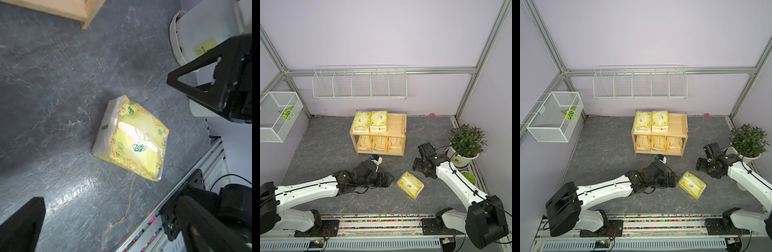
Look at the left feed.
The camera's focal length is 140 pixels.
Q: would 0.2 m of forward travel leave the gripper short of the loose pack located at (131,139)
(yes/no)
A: no
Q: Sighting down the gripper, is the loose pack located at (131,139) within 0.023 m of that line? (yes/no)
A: no
